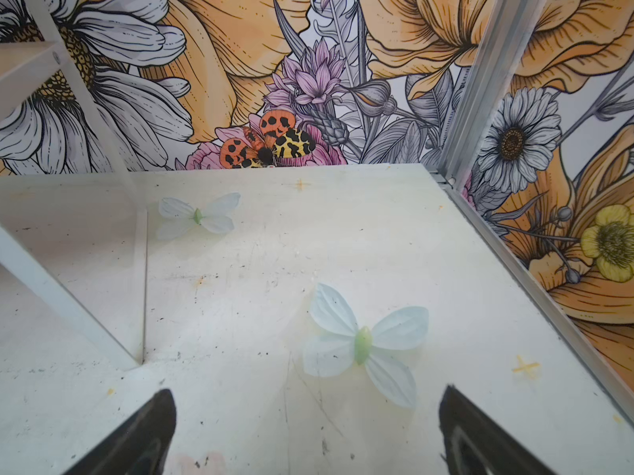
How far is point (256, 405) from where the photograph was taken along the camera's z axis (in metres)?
0.178

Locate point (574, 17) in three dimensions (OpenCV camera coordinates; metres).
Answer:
(0.264, -0.212, 0.297)

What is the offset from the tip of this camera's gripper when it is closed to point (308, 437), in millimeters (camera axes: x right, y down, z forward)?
(-1, 66, 75)

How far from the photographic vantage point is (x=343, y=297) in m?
0.248

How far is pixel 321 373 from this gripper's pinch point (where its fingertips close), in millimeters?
113

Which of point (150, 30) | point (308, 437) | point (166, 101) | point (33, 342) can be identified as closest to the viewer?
point (308, 437)

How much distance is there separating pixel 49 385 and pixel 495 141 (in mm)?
548

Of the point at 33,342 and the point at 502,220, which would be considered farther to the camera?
the point at 502,220

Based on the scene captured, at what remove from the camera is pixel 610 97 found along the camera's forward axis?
0.265 m

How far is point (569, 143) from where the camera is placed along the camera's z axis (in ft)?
0.988

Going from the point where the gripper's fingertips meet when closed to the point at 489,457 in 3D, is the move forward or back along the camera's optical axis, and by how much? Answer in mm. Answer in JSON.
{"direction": "back", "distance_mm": 25}

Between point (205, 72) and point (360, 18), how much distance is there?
8.19 inches

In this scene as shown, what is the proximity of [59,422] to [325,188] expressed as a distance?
0.335m

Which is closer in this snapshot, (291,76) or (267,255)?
(267,255)

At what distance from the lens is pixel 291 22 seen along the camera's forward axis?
0.338 meters

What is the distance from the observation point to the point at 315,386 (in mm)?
190

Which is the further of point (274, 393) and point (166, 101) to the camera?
point (166, 101)

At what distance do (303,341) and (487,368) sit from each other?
0.470 feet

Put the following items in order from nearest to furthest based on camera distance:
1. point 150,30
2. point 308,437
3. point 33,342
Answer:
1. point 308,437
2. point 33,342
3. point 150,30

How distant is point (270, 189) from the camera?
0.373 metres

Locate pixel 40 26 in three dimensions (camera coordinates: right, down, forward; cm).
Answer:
(-22.0, -15.7, 21.2)

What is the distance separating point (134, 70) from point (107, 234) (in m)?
0.205

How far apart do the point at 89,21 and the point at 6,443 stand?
1.302 feet

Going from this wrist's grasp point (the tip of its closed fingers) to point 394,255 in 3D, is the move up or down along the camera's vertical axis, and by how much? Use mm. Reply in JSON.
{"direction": "up", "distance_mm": 35}

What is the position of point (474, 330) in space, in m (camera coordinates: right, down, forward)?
(0.133, 0.075, 0.229)

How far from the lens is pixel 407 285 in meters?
0.261

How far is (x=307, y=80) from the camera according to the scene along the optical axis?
379 millimetres
